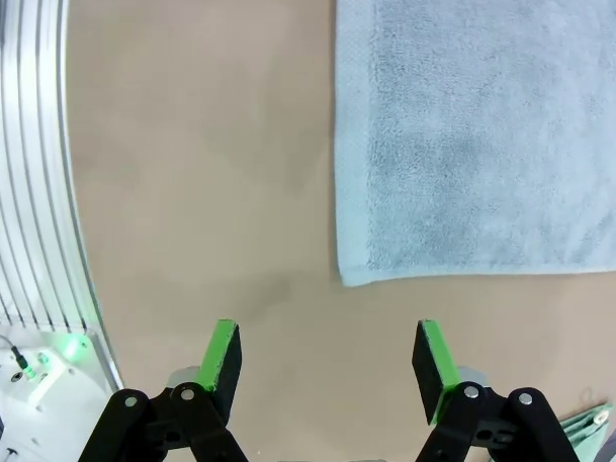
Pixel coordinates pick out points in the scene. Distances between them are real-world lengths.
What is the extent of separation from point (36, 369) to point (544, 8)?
639 millimetres

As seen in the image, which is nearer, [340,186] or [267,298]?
[340,186]

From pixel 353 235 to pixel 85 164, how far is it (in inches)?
6.51

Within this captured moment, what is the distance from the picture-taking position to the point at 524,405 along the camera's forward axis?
0.272 feet

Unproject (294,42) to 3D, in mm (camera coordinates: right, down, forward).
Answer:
(-7, -96, 171)

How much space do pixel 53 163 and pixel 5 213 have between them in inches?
4.33

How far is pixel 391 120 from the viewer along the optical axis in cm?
18.7

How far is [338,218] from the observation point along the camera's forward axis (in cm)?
20.6

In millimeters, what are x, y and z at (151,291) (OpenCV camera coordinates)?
(-101, 38, 219)

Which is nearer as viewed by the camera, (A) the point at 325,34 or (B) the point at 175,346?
(A) the point at 325,34

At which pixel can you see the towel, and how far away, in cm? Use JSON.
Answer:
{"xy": [486, 132], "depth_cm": 18.9}

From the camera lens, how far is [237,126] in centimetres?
18.6

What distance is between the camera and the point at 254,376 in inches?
9.71

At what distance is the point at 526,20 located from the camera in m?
0.16

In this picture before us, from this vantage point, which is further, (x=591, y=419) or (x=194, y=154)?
(x=591, y=419)

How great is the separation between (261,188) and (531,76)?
17.4cm

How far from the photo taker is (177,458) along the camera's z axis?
0.931 ft

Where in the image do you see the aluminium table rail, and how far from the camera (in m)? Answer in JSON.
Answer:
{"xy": [30, 173], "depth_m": 0.323}

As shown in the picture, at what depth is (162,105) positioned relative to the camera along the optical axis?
7.06 inches
